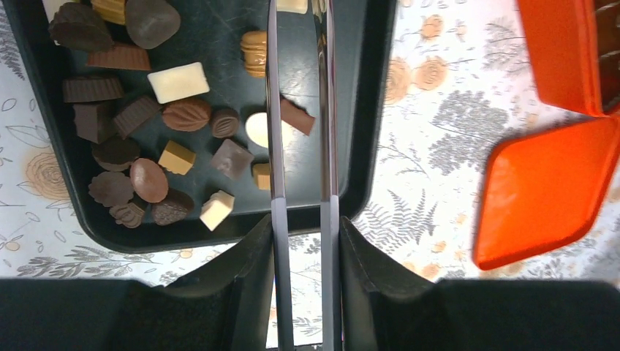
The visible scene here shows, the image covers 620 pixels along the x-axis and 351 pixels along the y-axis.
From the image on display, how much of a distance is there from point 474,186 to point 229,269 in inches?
13.52

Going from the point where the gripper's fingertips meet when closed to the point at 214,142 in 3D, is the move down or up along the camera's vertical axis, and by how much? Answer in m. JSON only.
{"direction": "up", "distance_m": 0.049}

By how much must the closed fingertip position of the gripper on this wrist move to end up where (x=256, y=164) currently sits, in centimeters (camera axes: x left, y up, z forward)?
(4.6, 3.2, 12.6)

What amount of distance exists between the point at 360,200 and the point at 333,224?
180 mm

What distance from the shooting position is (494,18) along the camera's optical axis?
27.3 centimetres

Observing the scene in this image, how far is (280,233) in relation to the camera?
12.9 cm

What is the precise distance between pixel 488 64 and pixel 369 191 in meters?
0.163

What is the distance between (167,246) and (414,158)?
9.69 inches

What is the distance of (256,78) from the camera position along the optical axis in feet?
0.806

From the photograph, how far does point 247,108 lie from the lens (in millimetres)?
254

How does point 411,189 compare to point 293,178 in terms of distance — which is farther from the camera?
point 411,189

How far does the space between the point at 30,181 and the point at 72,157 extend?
57 millimetres

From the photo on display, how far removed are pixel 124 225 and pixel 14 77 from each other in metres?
0.124

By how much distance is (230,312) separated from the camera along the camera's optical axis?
0.225 ft

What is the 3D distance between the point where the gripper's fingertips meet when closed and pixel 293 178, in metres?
0.146

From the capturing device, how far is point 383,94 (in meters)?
0.252

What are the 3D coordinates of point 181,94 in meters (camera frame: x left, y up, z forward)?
(0.092, 0.060, 0.222)

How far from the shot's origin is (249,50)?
219 millimetres

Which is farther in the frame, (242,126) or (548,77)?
(548,77)

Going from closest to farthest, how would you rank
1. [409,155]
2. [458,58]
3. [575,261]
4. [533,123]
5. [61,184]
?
[61,184] → [458,58] → [409,155] → [533,123] → [575,261]

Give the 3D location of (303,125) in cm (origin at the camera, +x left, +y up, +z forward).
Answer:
(0.6, 4.3, 25.2)

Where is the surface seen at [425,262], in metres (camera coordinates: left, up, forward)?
(-0.144, -0.105, 0.394)

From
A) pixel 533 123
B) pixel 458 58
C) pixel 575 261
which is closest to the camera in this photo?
pixel 458 58

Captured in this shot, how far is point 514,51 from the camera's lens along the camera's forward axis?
29.3 centimetres

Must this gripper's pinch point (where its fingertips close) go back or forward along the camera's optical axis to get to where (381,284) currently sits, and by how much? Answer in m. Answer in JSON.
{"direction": "back", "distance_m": 0.077}

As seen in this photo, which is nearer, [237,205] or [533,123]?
[237,205]

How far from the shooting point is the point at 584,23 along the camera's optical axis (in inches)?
9.22
